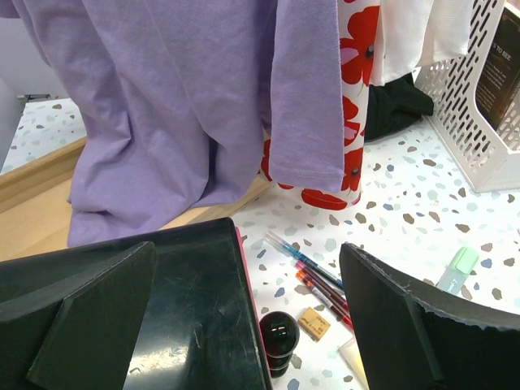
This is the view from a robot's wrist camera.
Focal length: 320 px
Q: Which way should the gripper move sideways to bump into the eraser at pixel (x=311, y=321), left or right, from the camera's view?
A) left B) right
A: B)
Q: Which gripper side, left or right, should face the eraser for a sideways push, as the camera sees it?
A) left B) right
A: B)
